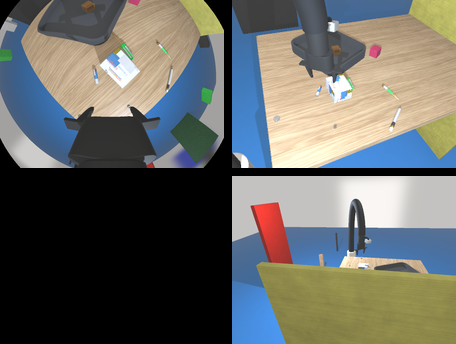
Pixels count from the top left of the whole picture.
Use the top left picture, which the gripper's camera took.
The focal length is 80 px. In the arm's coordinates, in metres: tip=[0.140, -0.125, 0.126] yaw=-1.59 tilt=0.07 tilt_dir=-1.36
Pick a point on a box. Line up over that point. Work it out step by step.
Box: pixel (120, 67)
Going straight down, the gripper lands at: (109, 89)
Offset right in the image ≈ 0.025 m
Offset up in the image ≈ 0.068 m
Image right, in the arm's axes = (cos(yaw), sin(yaw)) = (cos(-1.59), sin(-1.59)) = (-0.019, -1.000)
Image up, in the arm's axes = (-sin(yaw), cos(yaw)) = (1.000, -0.019)
Move = offset right * image right + offset up * image up = 0.025 * (-0.019, -1.000) + 0.068 * (1.000, -0.019) = (0.068, -0.026) m
Target = tip + move = (0.140, -0.125) + (0.068, -0.026) = (0.208, -0.151) m
Distance to move = sqrt(0.068^2 + (-0.026)^2) = 0.073 m
Lined up to begin with (within 0.02 m)? 0.073 >= 0.02, so no
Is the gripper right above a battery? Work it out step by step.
Battery: pixel (95, 76)
Going straight down, the gripper lands at: (109, 89)
Offset right in the image ≈ -0.039 m
Offset up in the image ≈ 0.044 m
Image right, in the arm's axes = (cos(yaw), sin(yaw)) = (cos(-1.59), sin(-1.59)) = (-0.019, -1.000)
Image up, in the arm's axes = (-sin(yaw), cos(yaw)) = (1.000, -0.019)
Move = offset right * image right + offset up * image up = -0.039 * (-0.019, -1.000) + 0.044 * (1.000, -0.019) = (0.045, 0.038) m
Target = tip + move = (0.140, -0.125) + (0.045, 0.038) = (0.185, -0.087) m
Distance to move = sqrt(0.045^2 + 0.038^2) = 0.059 m
Lined up (within 0.02 m)? 0.059 >= 0.02, so no
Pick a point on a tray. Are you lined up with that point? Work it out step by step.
Tray: pixel (81, 20)
Going straight down, the gripper lands at: (109, 89)
Offset right in the image ≈ -0.094 m
Offset up in the image ≈ 0.237 m
Image right, in the arm's axes = (cos(yaw), sin(yaw)) = (cos(-1.59), sin(-1.59)) = (-0.019, -1.000)
Image up, in the arm's axes = (-sin(yaw), cos(yaw)) = (1.000, -0.019)
Move = offset right * image right + offset up * image up = -0.094 * (-0.019, -1.000) + 0.237 * (1.000, -0.019) = (0.239, 0.089) m
Target = tip + move = (0.140, -0.125) + (0.239, 0.089) = (0.379, -0.036) m
Distance to move = sqrt(0.239^2 + 0.089^2) = 0.255 m
Lined up (within 0.02 m)? 0.255 >= 0.02, so no
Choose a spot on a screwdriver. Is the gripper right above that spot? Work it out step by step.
Screwdriver: pixel (125, 49)
Going straight down, the gripper lands at: (109, 89)
Offset right in the image ≈ 0.048 m
Offset up in the image ≈ 0.121 m
Image right, in the arm's axes = (cos(yaw), sin(yaw)) = (cos(-1.59), sin(-1.59)) = (-0.019, -1.000)
Image up, in the arm's axes = (-sin(yaw), cos(yaw)) = (1.000, -0.019)
Move = offset right * image right + offset up * image up = 0.048 * (-0.019, -1.000) + 0.121 * (1.000, -0.019) = (0.120, -0.050) m
Target = tip + move = (0.140, -0.125) + (0.120, -0.050) = (0.260, -0.175) m
Distance to move = sqrt(0.120^2 + (-0.050)^2) = 0.130 m
Lined up (within 0.02 m)? 0.130 >= 0.02, so no
